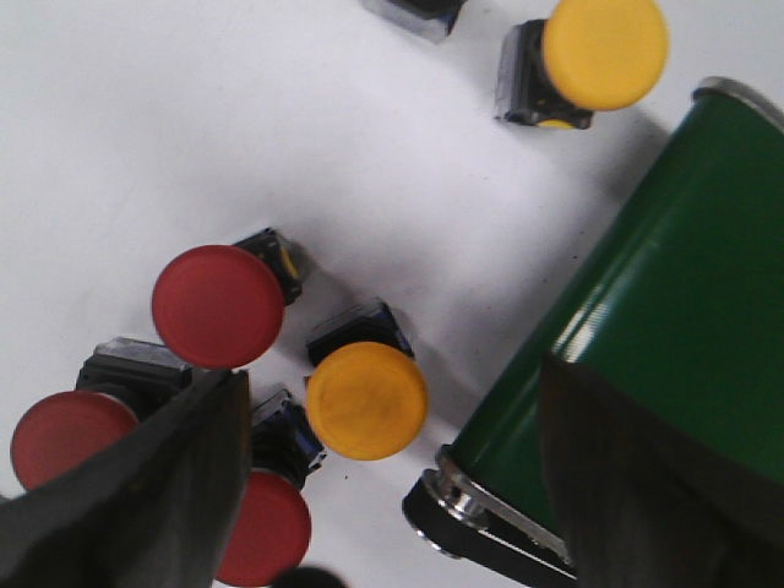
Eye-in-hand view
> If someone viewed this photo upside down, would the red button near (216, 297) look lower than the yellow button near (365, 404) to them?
Yes.
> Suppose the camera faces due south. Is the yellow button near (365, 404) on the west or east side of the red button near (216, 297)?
West.
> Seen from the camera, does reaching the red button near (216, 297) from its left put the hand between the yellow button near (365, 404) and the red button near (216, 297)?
No.
